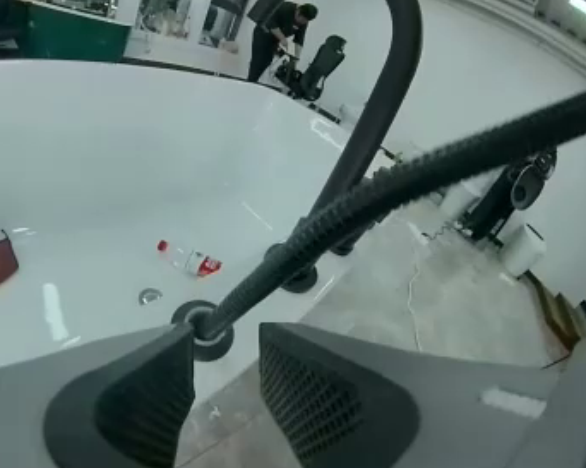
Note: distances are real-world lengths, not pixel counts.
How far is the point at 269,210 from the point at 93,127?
2.368ft

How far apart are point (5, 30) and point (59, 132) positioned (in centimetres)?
159.4

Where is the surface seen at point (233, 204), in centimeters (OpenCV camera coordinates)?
(-24.2, -12.0, 104.6)

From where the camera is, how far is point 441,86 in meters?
3.115

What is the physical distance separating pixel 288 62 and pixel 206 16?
1319 mm

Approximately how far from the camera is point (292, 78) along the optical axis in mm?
2934

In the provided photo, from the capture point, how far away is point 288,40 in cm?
276.9

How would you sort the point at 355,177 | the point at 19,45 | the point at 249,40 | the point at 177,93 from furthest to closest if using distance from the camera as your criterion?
1. the point at 249,40
2. the point at 19,45
3. the point at 177,93
4. the point at 355,177

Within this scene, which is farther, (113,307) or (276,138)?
(276,138)

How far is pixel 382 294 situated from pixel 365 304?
16.5cm

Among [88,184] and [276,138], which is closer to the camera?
[88,184]

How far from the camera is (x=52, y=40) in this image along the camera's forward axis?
1.104m

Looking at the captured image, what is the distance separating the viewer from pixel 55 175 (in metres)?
0.484

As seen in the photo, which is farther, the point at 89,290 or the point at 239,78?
the point at 239,78

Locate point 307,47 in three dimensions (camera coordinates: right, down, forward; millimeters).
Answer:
(410, -3136, 3801)

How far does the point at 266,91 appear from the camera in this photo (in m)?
1.015

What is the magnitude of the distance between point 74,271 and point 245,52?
13.250 feet

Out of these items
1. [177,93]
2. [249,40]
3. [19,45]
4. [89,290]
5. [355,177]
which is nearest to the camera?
[355,177]

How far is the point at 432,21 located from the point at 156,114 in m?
4.091

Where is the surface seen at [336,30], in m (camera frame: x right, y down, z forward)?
(0.887, -3.189, 3.478)

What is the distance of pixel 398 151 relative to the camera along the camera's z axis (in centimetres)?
376.2

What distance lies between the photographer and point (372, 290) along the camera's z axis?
129.7 centimetres

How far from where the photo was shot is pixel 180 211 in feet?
2.830
